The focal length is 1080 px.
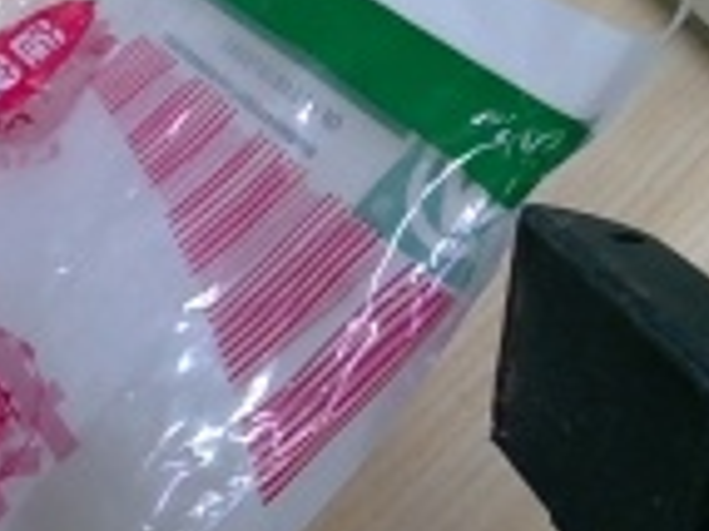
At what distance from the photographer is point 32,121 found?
13.6 cm

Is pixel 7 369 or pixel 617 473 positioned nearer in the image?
pixel 617 473

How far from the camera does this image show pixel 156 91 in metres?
0.137

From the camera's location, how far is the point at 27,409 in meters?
0.119

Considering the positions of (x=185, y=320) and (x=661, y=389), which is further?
(x=185, y=320)

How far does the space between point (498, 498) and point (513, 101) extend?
58 mm

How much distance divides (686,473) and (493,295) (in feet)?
0.307

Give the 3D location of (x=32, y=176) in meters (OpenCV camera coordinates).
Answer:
(-0.041, -0.011, 0.131)

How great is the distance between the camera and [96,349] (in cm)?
12.1

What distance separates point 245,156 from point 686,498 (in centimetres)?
6.8

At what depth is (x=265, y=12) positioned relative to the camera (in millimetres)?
142

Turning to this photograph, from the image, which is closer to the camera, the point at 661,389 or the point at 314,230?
the point at 661,389

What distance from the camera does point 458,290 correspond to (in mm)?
116

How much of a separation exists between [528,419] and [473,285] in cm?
1.9

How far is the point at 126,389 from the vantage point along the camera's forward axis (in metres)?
0.119

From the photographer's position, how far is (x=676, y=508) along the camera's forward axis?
0.082 metres

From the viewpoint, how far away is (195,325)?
12.1cm

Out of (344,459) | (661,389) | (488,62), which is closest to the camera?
(661,389)

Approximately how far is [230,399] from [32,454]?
2.4 centimetres

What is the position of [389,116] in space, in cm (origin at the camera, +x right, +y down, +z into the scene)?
(0.3, -1.7, 12.9)

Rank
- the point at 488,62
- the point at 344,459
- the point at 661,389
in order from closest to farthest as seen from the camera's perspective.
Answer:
the point at 661,389
the point at 344,459
the point at 488,62

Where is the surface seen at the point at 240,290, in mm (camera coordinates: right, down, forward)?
(-13, 3, 122)
